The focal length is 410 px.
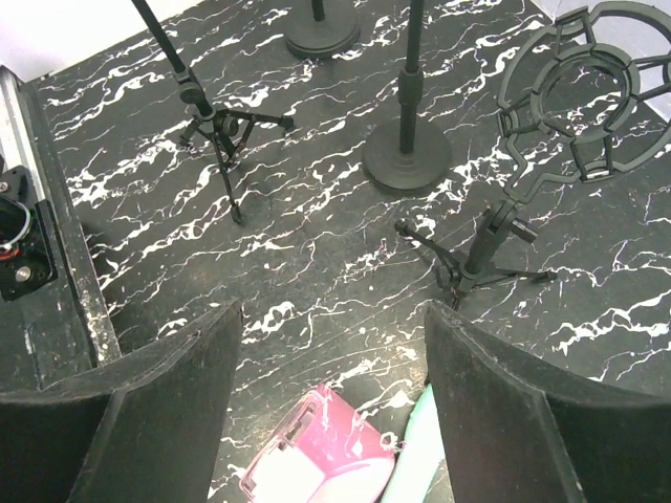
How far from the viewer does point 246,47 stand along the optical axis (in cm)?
61.9

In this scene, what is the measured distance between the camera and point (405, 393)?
0.421 m

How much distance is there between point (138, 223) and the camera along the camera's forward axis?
532 mm

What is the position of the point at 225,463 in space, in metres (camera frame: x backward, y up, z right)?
(-0.418, -0.213, -0.113)

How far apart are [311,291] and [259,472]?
0.834ft

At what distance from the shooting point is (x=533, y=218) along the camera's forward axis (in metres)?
0.470

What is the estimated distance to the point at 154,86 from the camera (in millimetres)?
614

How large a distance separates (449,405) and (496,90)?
52.8 cm

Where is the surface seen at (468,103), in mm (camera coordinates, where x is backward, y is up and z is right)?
(-537, 200, 173)

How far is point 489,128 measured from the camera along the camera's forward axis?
51.9 centimetres

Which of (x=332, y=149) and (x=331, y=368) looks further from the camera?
(x=332, y=149)

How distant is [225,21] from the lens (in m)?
0.645

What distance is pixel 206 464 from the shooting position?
0.109 meters

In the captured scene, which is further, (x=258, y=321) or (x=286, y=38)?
(x=286, y=38)

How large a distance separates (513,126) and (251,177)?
14.10 inches

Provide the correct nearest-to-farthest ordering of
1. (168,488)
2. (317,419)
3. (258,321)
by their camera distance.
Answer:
(168,488) < (317,419) < (258,321)

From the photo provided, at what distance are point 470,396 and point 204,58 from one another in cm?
66.5

